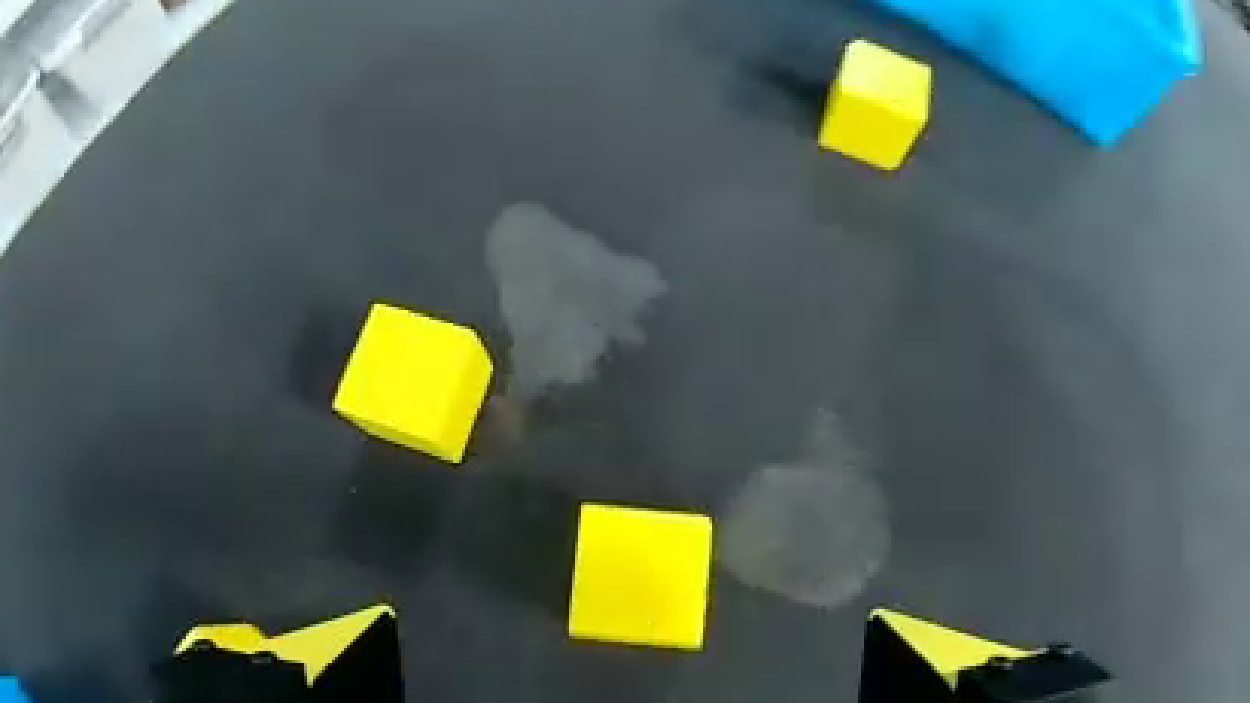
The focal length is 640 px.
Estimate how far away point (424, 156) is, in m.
0.210
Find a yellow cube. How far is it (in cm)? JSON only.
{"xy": [412, 388], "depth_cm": 15.3}
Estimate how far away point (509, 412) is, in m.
0.182
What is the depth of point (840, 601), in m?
0.168
